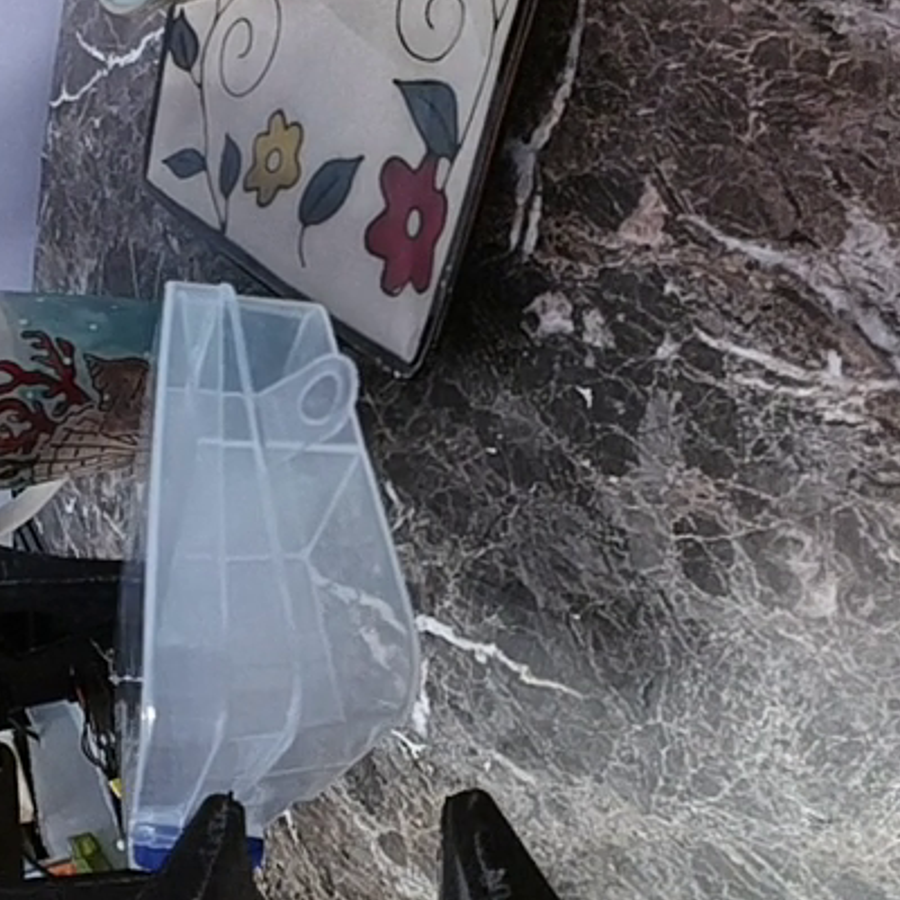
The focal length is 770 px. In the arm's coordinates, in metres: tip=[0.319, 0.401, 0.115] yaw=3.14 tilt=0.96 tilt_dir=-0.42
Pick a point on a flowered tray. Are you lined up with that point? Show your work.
Flowered tray: pixel (331, 95)
Where the gripper would land if lowered vertically: (712, 632)
Gap right in the image ≈ -0.125 m
Gap up in the image ≈ 0.145 m
Image right, in the arm's axes = (cos(yaw), sin(yaw)) = (cos(3.14), sin(3.14)) = (-1.000, 0.002)
Image up, in the arm's axes = (-sin(yaw), cos(yaw)) = (-0.002, -1.000)
Move = gap right × image right + gap up × image up = -0.125 × (-1.000, 0.002) + 0.145 × (-0.002, -1.000) = (0.125, -0.145) m
Goal = tip + move = (0.319, 0.401) + (0.125, -0.145) = (0.444, 0.256) m
Length of the move = √(0.125² + (-0.145)²) = 0.191 m
Lined up (within 0.02 m)? 0.191 ≥ 0.02, so no
